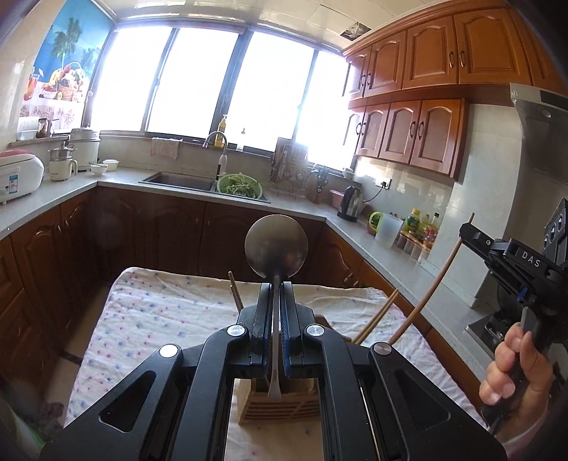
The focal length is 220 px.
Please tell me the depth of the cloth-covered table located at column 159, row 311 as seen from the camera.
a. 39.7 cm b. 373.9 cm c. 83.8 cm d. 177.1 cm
a
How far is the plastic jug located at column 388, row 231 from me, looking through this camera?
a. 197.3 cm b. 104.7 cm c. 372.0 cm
b
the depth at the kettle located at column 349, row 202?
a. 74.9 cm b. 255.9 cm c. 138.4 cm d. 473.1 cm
c
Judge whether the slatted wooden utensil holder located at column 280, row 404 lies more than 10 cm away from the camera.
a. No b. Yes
b
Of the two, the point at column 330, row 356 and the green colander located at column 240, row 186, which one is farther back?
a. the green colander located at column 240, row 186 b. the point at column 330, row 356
a
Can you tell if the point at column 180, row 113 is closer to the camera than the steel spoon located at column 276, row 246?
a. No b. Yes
a
